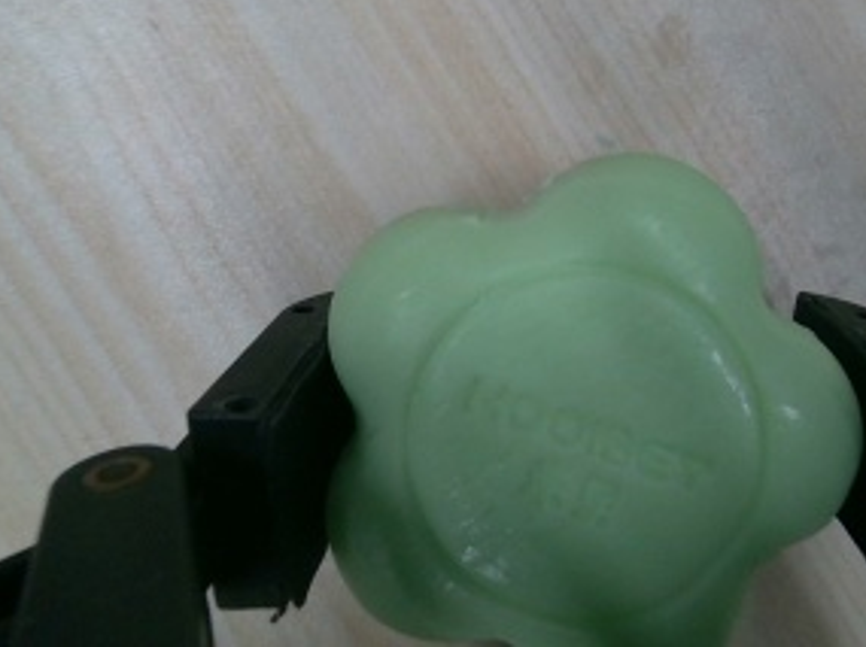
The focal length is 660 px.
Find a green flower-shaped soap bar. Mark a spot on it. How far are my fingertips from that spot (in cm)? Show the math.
Where the fingertips would meet: at (561, 320), depth ≈ 11.2 cm
Green flower-shaped soap bar: at (606, 441), depth ≈ 6.5 cm
Ahead = object depth - fingertip depth = 6.5 - 11.2 = -4.7 cm
Right of the fingertips ≈ 0.1 cm
Down from the fingertips ≈ 0.9 cm
Distance = √(ahead² + right² + down²) = √((-4.7)² + 0.1² + 0.9²) = 4.8 cm
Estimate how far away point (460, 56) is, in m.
0.102
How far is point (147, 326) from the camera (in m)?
0.104
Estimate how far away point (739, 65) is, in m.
0.104
